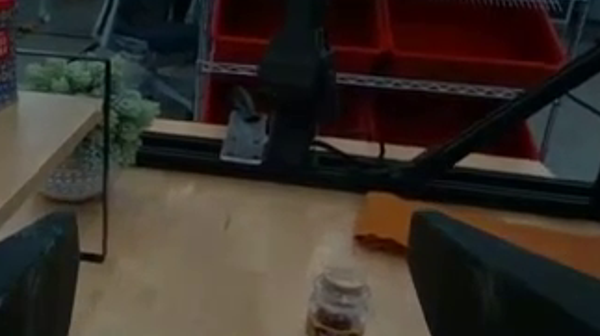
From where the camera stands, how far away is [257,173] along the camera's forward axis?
0.714 m

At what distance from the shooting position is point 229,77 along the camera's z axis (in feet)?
6.709

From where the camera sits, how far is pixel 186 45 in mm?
3160

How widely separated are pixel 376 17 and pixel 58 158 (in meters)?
1.912

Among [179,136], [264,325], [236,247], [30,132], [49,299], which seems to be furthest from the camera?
[179,136]

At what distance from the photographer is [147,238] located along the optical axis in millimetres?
554

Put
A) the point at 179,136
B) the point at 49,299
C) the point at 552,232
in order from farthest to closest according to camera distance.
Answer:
the point at 179,136
the point at 552,232
the point at 49,299

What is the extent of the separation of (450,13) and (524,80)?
36.5cm

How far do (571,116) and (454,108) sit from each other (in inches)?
66.26

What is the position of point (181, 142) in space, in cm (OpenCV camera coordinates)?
(-15.3, -3.3, 75.7)

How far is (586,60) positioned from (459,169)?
185 millimetres

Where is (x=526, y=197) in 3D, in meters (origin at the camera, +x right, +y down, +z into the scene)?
(0.250, 0.032, 0.735)

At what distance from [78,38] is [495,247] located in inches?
182.59

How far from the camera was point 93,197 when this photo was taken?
60.1 centimetres

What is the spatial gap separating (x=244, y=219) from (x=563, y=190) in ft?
1.275

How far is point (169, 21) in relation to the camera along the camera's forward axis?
3.366m

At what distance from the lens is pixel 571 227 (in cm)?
71.7

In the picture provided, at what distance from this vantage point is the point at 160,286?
489mm

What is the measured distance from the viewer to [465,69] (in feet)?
6.876

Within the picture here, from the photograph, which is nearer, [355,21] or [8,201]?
[8,201]

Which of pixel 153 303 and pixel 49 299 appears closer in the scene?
pixel 49 299

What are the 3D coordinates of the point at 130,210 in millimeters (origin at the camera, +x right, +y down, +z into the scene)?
(-173, 44, 600)

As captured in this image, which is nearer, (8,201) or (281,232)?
(8,201)
